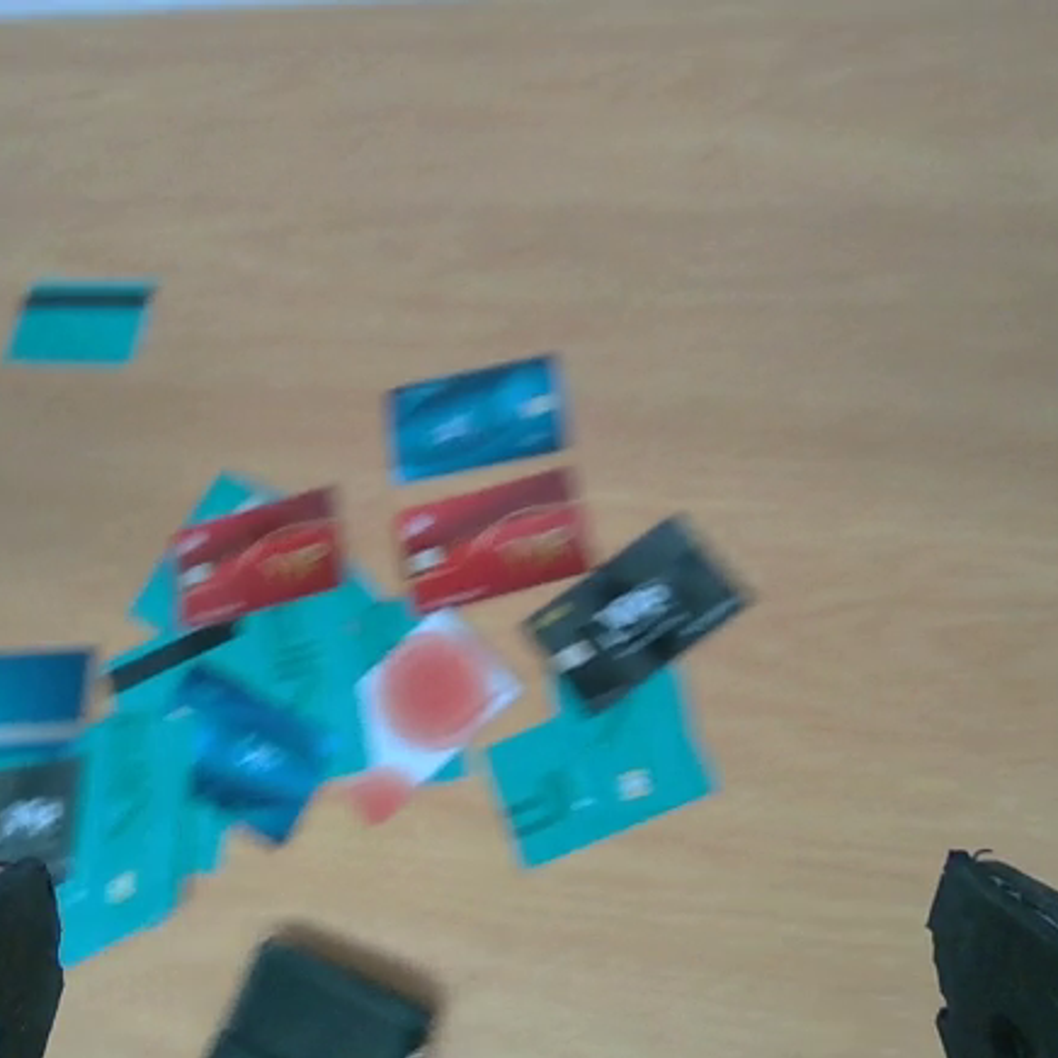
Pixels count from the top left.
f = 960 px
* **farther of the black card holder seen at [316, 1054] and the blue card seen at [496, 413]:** the blue card
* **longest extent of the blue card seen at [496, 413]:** 9 cm
